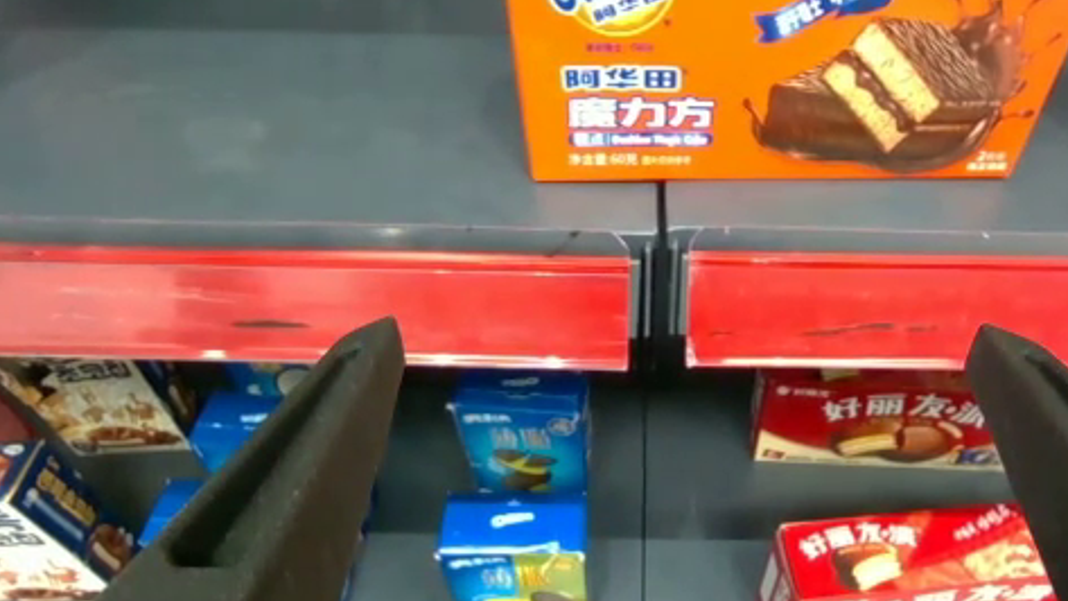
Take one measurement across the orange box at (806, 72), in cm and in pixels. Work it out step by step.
True size ≈ 17.1 cm
Endpoints: (515, 72), (1057, 72)
Size in pixels = 1057 − 515 = 542 px
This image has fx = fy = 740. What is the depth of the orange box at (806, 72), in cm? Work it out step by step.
Depth = focal length × true size ÷ size in pixels = 740 × 17.1 ÷ 542 = 23.3 cm
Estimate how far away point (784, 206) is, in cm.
25.6
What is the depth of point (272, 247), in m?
0.254
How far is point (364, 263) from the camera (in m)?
0.247
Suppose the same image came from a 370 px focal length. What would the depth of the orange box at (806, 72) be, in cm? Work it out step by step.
Depth = focal length × true size ÷ size in pixels = 370 × 17.1 ÷ 542 = 11.7 cm
